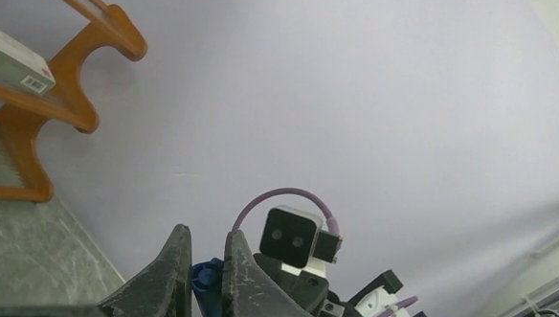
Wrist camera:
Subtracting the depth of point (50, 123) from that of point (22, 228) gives -18.3 cm.
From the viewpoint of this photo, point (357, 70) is 74.7 cm away.
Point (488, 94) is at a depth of 75.4 cm.
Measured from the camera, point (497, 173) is 76.2 cm away.
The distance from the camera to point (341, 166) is 75.5 cm.
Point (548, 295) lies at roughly 74.9 cm from the camera.
